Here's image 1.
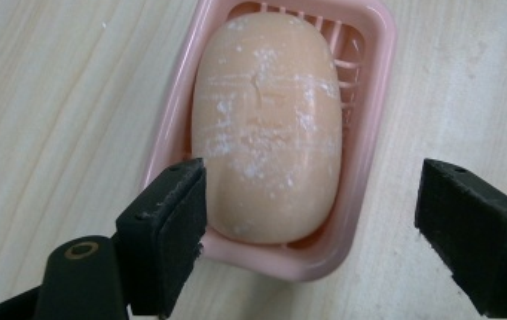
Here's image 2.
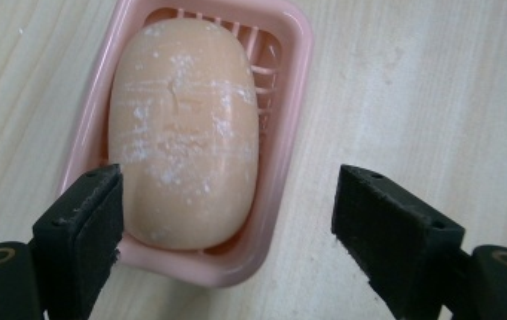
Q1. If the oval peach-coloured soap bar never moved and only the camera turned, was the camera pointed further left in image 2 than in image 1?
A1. no

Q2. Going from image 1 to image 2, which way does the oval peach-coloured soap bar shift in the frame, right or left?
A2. left

